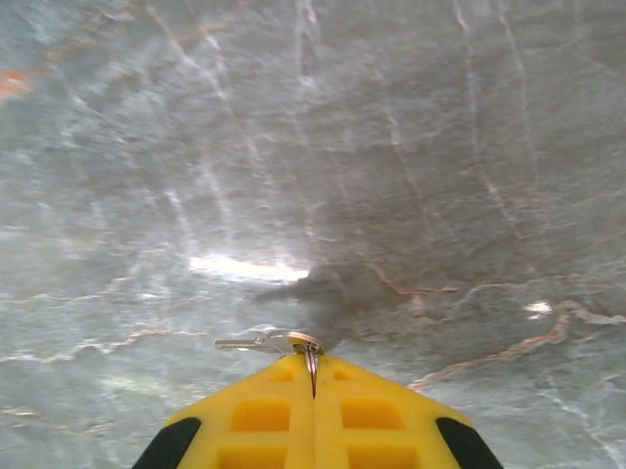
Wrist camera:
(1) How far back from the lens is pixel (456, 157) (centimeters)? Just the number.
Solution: 8.4
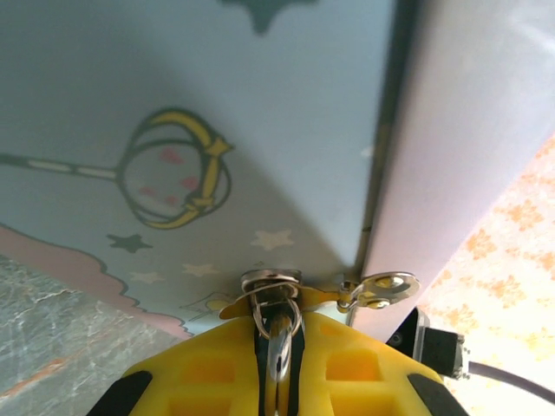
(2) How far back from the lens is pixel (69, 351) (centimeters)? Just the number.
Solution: 13.9
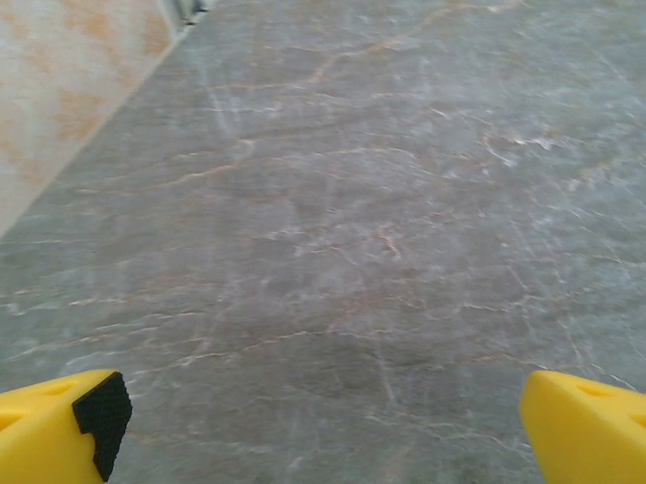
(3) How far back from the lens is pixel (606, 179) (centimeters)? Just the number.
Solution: 19.9
